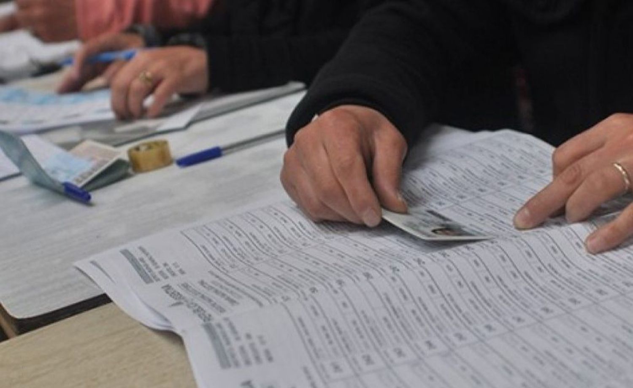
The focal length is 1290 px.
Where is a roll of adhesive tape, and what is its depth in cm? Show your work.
Location: (150, 155)
Edge pixels: (130, 160), (169, 152)
Span in pixels = √((169 − 130)² + (160 − 152)²) = 40 px
True span ≈ 4.8 cm
Distance = focal length × true span ÷ span in pixels = 1290 × 4.8 ÷ 40 = 154.8 cm
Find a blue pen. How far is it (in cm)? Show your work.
Location: (224, 149)
Edge pixels: (176, 163), (283, 131)
Span in pixels = √((283 − 176)² + (163 − 131)²) = 112 px
True span ≈ 13.4 cm
Distance = focal length × true span ÷ span in pixels = 1290 × 13.4 ÷ 112 = 154.3 cm
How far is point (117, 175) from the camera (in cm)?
149.6
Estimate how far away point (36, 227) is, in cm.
138.2
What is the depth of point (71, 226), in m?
1.370
